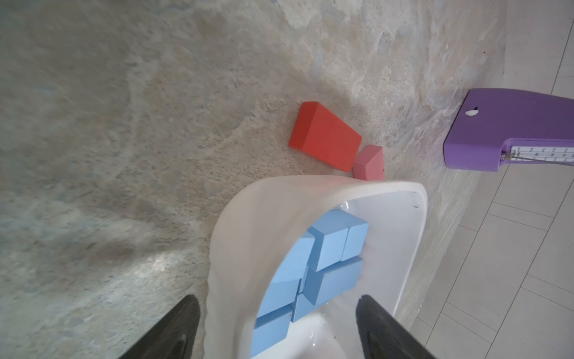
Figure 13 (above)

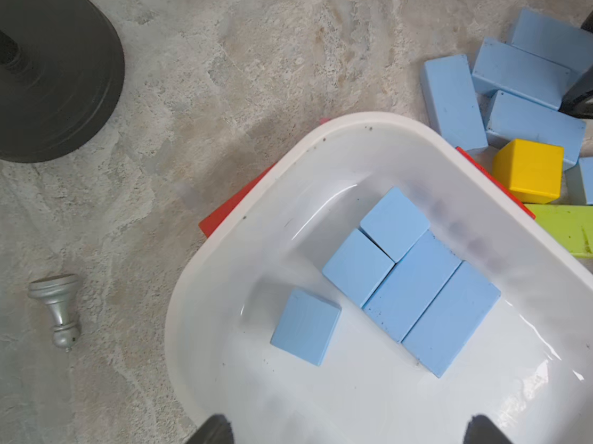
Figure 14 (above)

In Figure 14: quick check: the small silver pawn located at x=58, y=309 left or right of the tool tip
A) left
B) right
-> A
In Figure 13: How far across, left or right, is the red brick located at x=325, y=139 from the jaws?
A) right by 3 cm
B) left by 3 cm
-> A
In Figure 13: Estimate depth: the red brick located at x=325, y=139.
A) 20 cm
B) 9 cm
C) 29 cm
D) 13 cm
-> D
